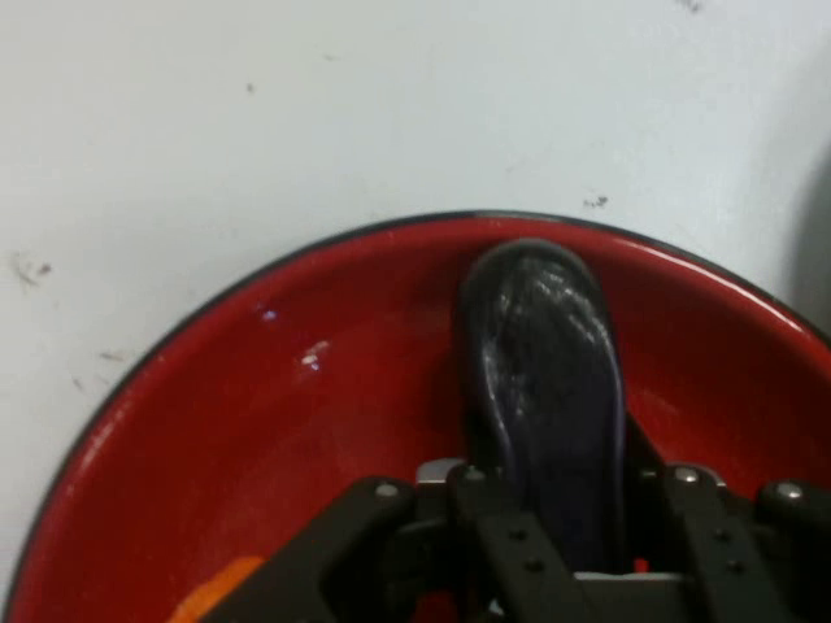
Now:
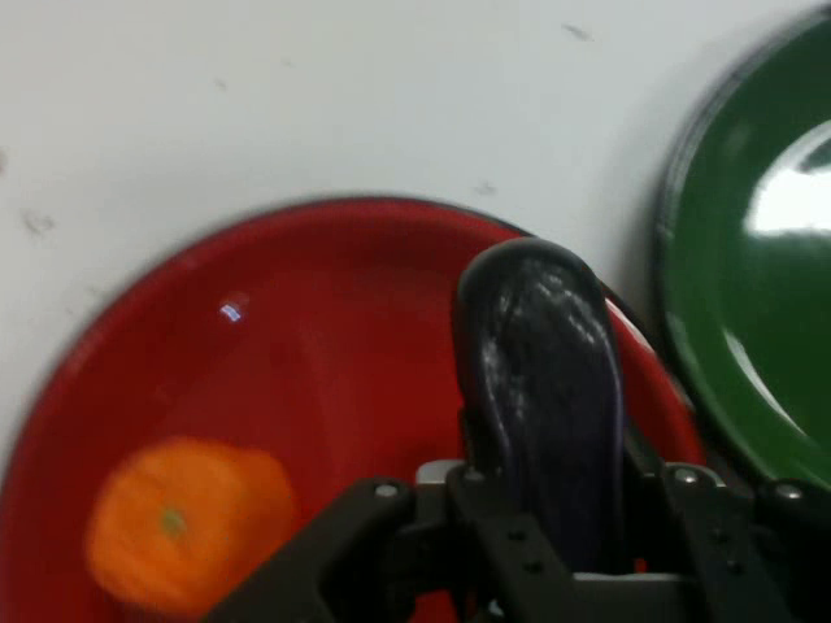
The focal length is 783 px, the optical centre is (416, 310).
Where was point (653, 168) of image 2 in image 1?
[807, 161]
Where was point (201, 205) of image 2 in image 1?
[237, 237]
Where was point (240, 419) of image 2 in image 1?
[303, 509]
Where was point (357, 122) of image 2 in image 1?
[425, 127]
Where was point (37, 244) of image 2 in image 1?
[32, 296]
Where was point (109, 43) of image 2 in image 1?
[114, 50]
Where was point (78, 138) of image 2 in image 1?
[80, 164]
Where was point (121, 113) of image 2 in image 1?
[132, 132]
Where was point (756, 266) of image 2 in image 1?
out of view
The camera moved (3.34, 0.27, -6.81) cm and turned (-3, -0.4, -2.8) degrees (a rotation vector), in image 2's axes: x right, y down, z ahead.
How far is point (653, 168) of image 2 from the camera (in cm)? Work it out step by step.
In image 1: (807, 161)
Lens distortion: small
Corrected for the turn = (807, 161) rotated by (3, 0.4, 2.8) degrees = (826, 137)
Disparity in x = 826 − 653 = 173 px
Pixels from centre = 826 − 416 = 410 px
Depth = (focal length × move right − pixels from centre × move ahead) / disparity = (783 × 3.34 − 410 × (-6.81)) / 173 = (2615.22 − (-2792.1)) / 173 = 5407.32 / 173 = 31.3 cm
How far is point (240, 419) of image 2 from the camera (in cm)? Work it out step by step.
In image 1: (303, 509)
Lens distortion: small
Corrected for the turn = (303, 509) rotated by (3, 0.4, 2.8) degrees = (301, 460)
Disparity in x = 301 − 240 = 61 px
Pixels from centre = 301 − 416 = -115 px
Depth = (focal length × move right − pixels from centre × move ahead) / disparity = (783 × 3.34 − (-115) × (-6.81)) / 61 = (2615.22 − 783.15) / 61 = 1832.07 / 61 = 30.0 cm
